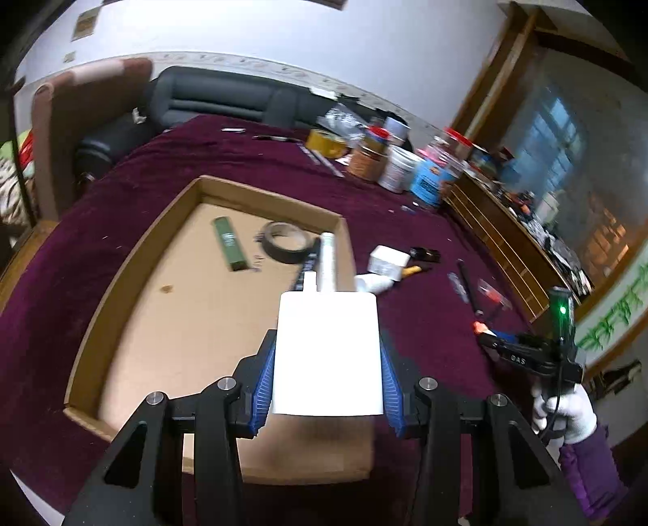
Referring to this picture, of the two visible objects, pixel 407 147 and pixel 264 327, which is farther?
pixel 407 147

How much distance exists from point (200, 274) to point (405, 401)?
0.690 ft

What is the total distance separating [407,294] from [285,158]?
0.379m

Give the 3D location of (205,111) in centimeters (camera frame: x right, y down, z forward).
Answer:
(-68.8, -93.2, 108.1)

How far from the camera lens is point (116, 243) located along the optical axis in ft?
0.640

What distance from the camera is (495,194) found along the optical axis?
1.181 metres

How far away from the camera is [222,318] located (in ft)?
0.651

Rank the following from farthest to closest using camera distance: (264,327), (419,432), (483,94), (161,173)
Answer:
1. (483,94)
2. (161,173)
3. (264,327)
4. (419,432)

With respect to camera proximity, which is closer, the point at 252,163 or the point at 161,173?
the point at 161,173

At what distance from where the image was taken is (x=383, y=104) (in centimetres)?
144.1

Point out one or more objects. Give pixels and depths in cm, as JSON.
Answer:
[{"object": "yellow tape roll", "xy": [326, 143], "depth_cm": 57.4}, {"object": "sofa", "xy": [227, 101], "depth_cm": 109.6}, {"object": "white charger block", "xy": [326, 352], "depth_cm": 9.8}, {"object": "green stick", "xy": [230, 248], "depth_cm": 24.1}, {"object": "cardboard tray", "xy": [122, 279], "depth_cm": 15.0}, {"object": "white tube", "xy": [327, 259], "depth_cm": 29.0}]

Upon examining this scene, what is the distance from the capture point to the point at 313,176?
1.554 feet

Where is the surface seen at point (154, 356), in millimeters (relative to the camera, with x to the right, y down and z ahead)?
(-130, 63, 150)

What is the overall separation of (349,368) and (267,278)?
0.560 feet

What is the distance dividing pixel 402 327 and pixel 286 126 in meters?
1.362

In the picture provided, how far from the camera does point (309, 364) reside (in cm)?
9.5

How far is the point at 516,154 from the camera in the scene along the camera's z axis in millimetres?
1166

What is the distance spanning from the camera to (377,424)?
0.601 ft
